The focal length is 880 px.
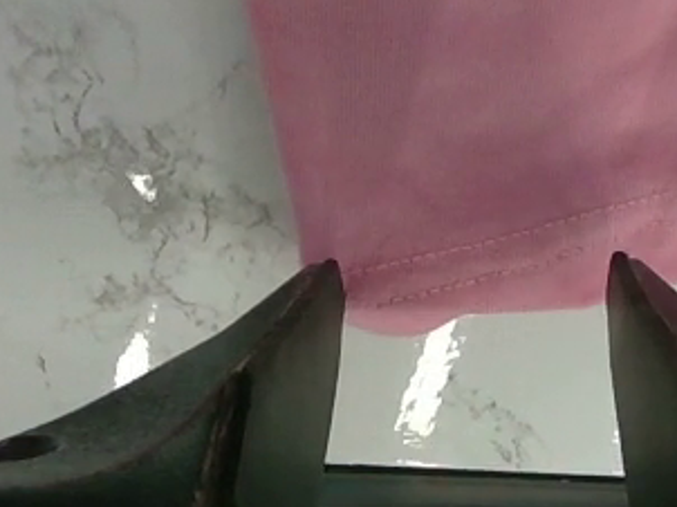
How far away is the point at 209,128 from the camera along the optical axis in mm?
147

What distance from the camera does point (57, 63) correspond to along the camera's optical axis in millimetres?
140

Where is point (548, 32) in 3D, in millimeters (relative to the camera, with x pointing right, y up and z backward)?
(33, 35, -133)

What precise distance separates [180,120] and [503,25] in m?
0.054

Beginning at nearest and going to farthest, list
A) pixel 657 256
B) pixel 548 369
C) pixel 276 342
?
pixel 276 342, pixel 657 256, pixel 548 369

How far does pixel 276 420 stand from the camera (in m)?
0.109

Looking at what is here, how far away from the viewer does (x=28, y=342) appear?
18.1cm

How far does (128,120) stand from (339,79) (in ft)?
0.113

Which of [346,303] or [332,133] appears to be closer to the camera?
[332,133]

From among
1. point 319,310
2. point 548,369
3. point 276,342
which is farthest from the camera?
point 548,369

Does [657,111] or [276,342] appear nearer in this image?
[276,342]

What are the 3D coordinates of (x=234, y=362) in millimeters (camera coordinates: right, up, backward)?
(-11, -12, -103)

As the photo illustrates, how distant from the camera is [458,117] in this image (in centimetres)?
14.3

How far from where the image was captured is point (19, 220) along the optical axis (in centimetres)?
16.0

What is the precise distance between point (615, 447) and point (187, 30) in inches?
5.52

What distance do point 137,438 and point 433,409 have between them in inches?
4.76

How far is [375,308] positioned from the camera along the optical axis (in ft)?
0.559

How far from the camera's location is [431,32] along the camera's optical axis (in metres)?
0.134

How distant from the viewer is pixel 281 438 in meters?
0.111

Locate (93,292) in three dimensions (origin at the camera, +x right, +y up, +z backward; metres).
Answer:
(-0.044, -0.007, -0.172)

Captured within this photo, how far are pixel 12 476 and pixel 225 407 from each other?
0.085ft

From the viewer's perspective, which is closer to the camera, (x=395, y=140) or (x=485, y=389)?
(x=395, y=140)

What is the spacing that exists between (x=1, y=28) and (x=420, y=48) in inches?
2.44
